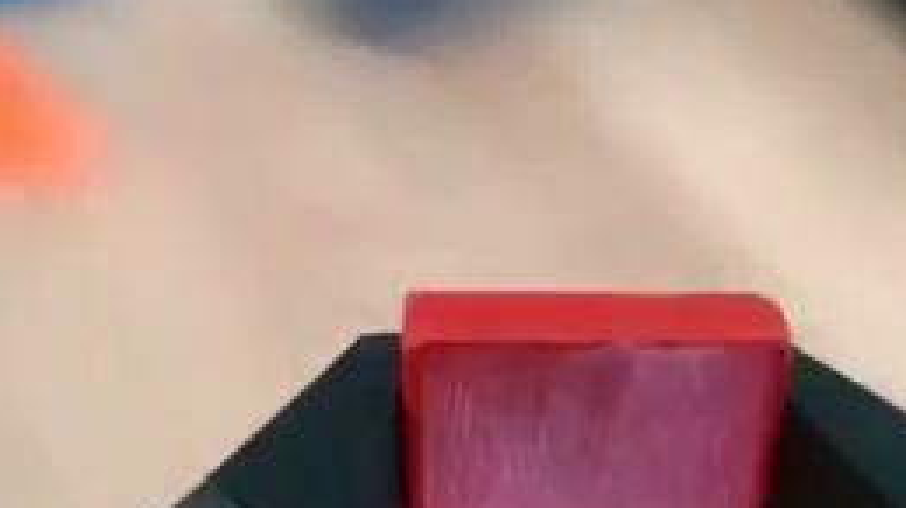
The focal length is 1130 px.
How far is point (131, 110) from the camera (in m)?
0.402
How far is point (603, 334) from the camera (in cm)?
9.0
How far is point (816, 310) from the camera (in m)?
0.342
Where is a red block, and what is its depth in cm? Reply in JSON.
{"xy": [592, 488], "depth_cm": 9.2}
